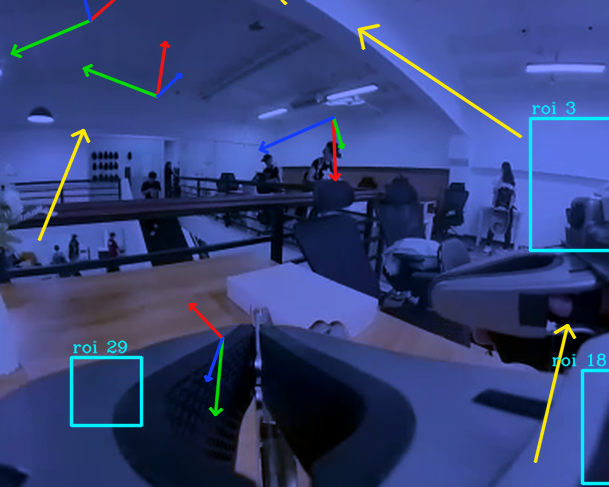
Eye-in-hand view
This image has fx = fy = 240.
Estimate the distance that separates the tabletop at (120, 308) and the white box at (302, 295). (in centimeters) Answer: Just about 46 centimeters.
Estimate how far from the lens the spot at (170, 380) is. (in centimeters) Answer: 6 centimeters or so.
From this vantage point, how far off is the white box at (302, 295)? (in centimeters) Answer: 60 centimeters or so.
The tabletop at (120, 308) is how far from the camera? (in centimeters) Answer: It's 50 centimeters away.
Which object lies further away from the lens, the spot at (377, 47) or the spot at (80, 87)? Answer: the spot at (80, 87)
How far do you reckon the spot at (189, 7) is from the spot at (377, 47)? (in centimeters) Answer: It's about 272 centimeters.
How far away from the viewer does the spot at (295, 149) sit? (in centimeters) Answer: Close to 625 centimeters.
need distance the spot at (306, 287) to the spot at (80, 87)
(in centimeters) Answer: Roughly 641 centimeters.
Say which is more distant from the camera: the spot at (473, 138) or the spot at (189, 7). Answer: The spot at (473, 138) lies farther out.
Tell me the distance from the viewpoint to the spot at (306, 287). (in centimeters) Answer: Around 65 centimeters.
